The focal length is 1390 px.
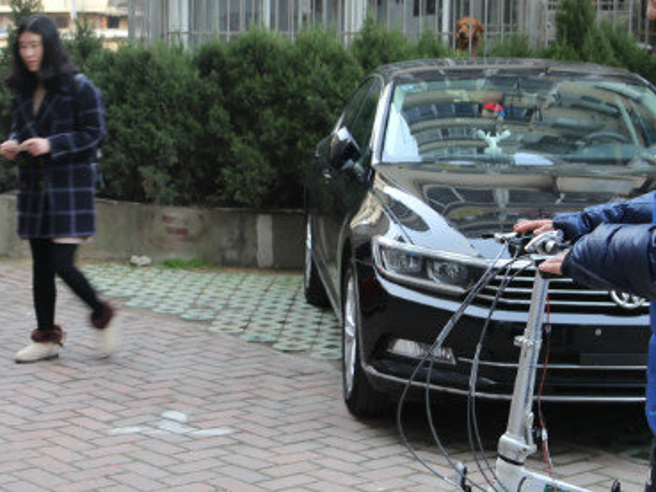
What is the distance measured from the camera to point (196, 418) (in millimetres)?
6560

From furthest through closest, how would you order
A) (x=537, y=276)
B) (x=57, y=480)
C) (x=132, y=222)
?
(x=132, y=222) → (x=57, y=480) → (x=537, y=276)

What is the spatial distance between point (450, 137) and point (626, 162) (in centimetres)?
88

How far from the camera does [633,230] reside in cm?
265

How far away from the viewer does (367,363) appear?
6121 millimetres

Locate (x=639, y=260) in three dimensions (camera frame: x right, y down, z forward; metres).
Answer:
(0.56, 0.03, 2.57)

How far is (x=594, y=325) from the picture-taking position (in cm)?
581

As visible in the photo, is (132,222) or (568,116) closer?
(568,116)

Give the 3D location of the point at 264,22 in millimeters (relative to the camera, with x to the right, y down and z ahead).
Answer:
(-566, -1957, 12195)

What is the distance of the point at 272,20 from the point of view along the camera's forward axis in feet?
40.3

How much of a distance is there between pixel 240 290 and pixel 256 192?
1.06 m

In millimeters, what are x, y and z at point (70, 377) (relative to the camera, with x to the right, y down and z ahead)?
(-1377, 703, 7333)

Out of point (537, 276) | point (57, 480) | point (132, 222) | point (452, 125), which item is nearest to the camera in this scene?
point (537, 276)

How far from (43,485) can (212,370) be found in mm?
2274

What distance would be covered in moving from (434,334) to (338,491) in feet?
2.60

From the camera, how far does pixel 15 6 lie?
11749mm

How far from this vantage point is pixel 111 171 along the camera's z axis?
1140cm

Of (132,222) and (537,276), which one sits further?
(132,222)

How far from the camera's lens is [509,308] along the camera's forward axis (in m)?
5.81

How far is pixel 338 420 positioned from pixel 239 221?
15.7 ft

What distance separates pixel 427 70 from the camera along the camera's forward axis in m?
7.87

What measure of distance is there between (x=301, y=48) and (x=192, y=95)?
95cm
